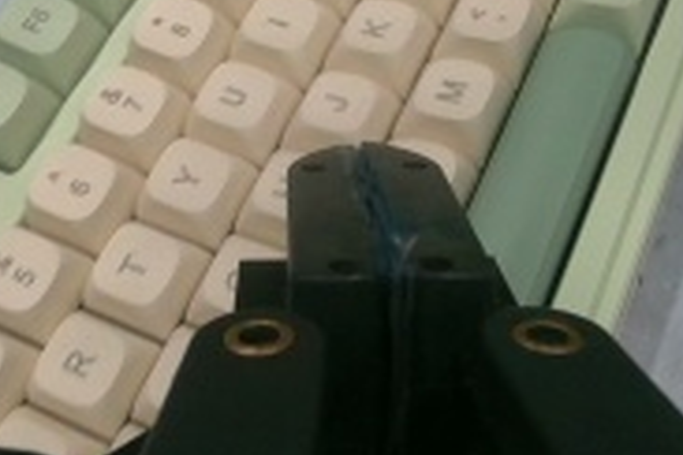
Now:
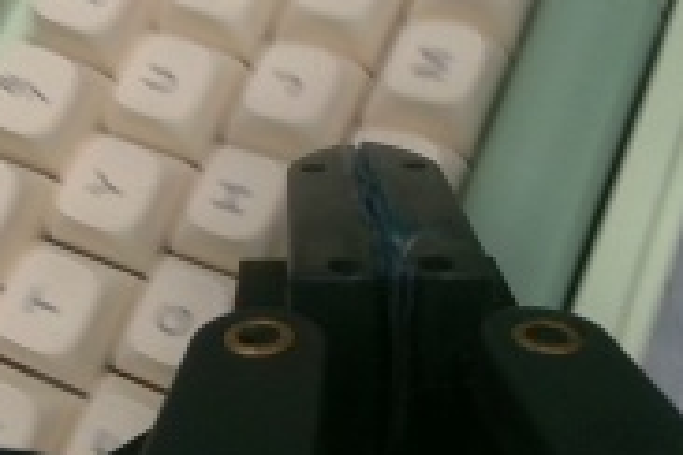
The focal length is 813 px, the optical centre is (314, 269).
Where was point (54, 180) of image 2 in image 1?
[142, 173]
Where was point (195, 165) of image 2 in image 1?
[257, 165]
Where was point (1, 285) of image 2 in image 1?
[96, 254]
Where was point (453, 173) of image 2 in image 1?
[462, 179]
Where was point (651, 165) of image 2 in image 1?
[624, 177]
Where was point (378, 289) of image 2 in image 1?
on the gripper
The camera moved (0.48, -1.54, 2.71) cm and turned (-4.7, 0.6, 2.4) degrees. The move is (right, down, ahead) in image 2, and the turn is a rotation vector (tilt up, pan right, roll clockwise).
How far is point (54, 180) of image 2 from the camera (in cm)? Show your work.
Match in image 1: (142, 173)
Lens distortion: small
With the camera's turn undone = (142, 173) rotated by (4.7, -0.6, -2.4) degrees = (125, 112)
Disparity in x = 125 - 54 = 71 px
Pixels from centre = 125 - 314 = -189 px
Depth = (focal length * move right - pixels from centre * move ahead) / disparity = (813 * 0.48 - (-189) * 2.71) / 71 = (390.24 - (-512.19)) / 71 = 902.43 / 71 = 12.7 cm
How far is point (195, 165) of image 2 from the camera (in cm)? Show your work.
Match in image 1: (257, 165)
Lens distortion: small
With the camera's turn undone = (257, 165) rotated by (4.7, -0.6, -2.4) degrees = (242, 99)
Disparity in y = 99 - 165 = -66 px
Pixels from centre = 99 - 269 = -170 px
Depth = (focal length * move down - pixels from centre * move ahead) / disparity = (813 * (-1.54) - (-170) * 2.71) / (-66) = (-1252.02 - (-460.7)) / (-66) = -791.32 / (-66) = 12.0 cm
